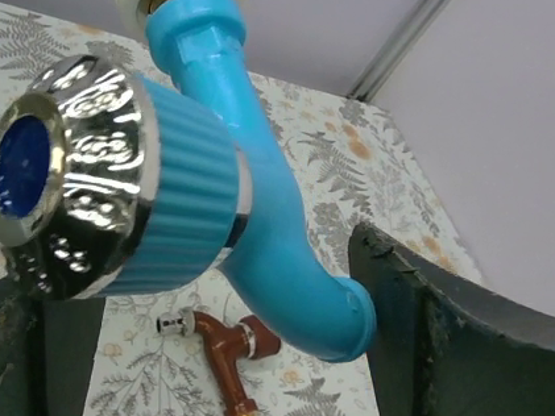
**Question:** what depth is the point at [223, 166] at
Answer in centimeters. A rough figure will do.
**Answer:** 8 centimetres

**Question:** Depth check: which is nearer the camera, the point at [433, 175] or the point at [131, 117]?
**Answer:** the point at [131, 117]

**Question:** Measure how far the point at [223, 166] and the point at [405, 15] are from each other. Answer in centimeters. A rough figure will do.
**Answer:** 87 centimetres

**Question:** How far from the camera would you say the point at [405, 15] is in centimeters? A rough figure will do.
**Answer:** 86 centimetres

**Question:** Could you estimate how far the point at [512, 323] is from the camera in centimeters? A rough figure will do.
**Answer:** 8 centimetres

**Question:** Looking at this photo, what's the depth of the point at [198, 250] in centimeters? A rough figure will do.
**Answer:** 8 centimetres

